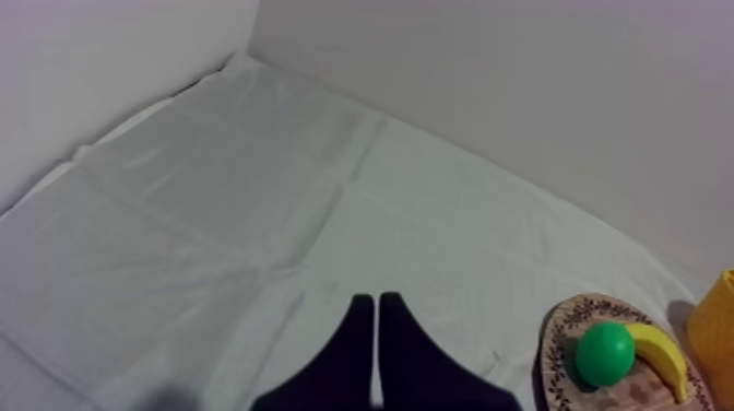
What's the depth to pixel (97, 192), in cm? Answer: 36.7 cm, roughly.
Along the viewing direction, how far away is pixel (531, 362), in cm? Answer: Maybe 38.4 cm.
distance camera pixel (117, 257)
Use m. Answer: I'd say 0.323 m.
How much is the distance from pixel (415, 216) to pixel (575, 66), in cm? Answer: It's about 36.1 cm.
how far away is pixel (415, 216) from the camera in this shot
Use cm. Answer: Pixel (415, 216) sits about 50.4 cm away.
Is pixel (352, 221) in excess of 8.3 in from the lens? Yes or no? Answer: yes
